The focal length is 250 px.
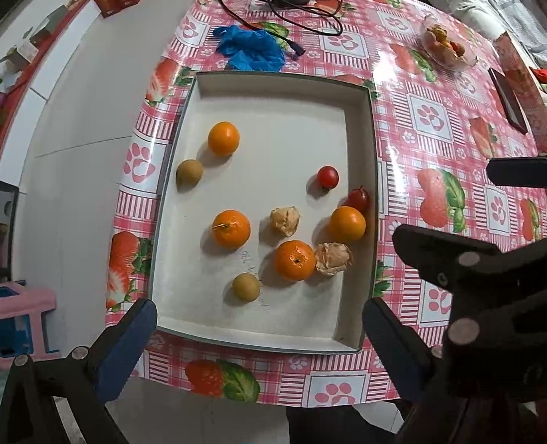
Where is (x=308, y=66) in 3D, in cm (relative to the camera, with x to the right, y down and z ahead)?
(5.0, -21.1, 28.4)

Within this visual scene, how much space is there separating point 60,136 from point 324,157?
1359 mm

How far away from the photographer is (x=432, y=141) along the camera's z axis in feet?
0.880

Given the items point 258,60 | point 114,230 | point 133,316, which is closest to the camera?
point 133,316

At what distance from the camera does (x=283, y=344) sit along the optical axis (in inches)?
8.24

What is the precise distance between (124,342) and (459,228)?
1.136ft

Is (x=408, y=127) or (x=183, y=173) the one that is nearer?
(x=183, y=173)

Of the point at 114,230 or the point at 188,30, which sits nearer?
the point at 114,230

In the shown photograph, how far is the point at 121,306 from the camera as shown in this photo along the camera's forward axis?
0.215 metres

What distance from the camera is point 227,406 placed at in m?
0.681

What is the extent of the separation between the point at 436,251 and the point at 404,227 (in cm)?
2.3

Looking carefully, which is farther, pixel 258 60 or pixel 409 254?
pixel 258 60

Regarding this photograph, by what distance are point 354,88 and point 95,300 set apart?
104.3cm

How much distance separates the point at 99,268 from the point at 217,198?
0.829 metres

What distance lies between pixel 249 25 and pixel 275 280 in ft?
1.235

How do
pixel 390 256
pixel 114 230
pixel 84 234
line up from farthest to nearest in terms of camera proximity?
pixel 84 234, pixel 390 256, pixel 114 230

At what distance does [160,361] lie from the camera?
0.220 metres

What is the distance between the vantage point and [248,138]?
0.262 m

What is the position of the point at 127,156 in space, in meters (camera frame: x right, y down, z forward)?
(-0.155, -0.072, 0.224)

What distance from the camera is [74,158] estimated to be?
84.3 centimetres

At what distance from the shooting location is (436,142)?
268 mm

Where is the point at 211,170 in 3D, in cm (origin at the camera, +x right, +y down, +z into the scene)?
(-6.6, -5.6, 25.6)

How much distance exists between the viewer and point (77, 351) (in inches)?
2.31
